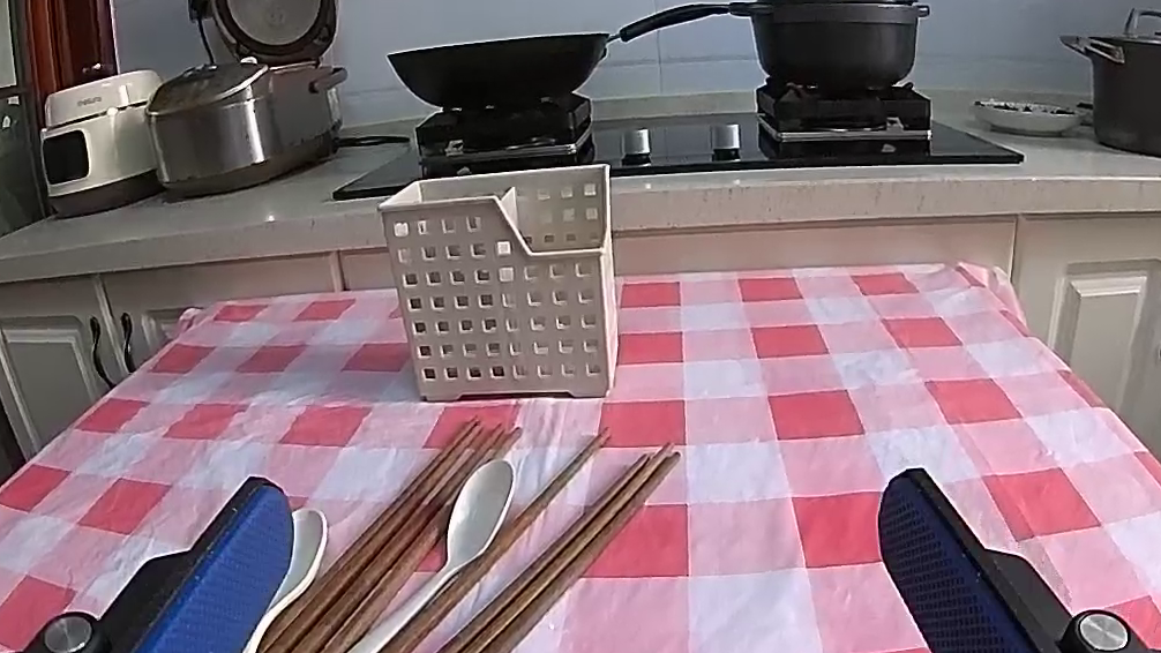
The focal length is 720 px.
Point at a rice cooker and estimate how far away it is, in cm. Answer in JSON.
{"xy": [98, 144], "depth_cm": 95.9}
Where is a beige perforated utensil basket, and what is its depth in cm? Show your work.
Location: (502, 264)
Edges: (398, 293), (612, 279)
Size in pixels = sqrt((612 - 398)^2 + (293 - 279)^2) = 214 px
Physical size: about 14.7 cm
Distance from the camera = focal length * physical size / size in pixels = 720 * 14.7 / 214 = 49.5 cm
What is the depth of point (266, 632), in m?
0.283
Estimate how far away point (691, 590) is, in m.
0.309
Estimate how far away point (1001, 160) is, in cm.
69.7
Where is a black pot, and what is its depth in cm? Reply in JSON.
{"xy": [1150, 82], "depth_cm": 68.3}
